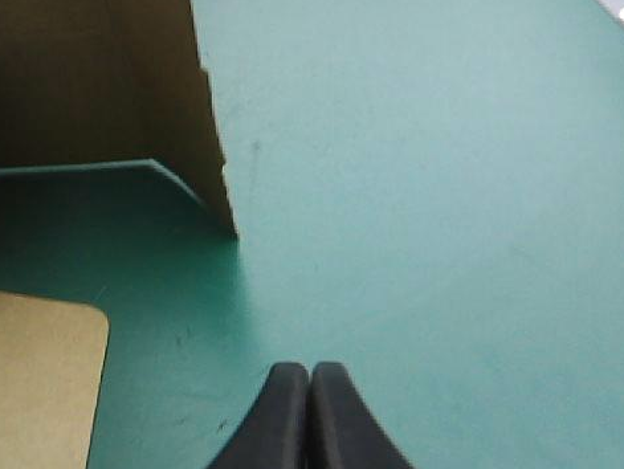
Prompt: Farther one, the spot at [327, 432] or the spot at [114, 416]?
Response: the spot at [114, 416]

Prompt: Depth to the spot at [530, 410], please. Answer in cm. Round it.
Response: 29cm

Prompt: So is the spot at [57, 338] further from the camera than 60cm, would you say? Answer yes or no.
Response: no

Prompt: Depth of the spot at [516, 285] from the viewer in cm? Round it.
Response: 35cm

Prompt: need distance the spot at [584, 123] to the spot at [530, 410]
Answer in cm. Round it.
Response: 24cm

Prompt: Which one's further back, the spot at [584, 123] or the spot at [212, 194]?
Response: the spot at [584, 123]

Prompt: Could you tell me how far apart the spot at [114, 416] and the spot at [212, 194] really are in cm? Round it.
Response: 14cm

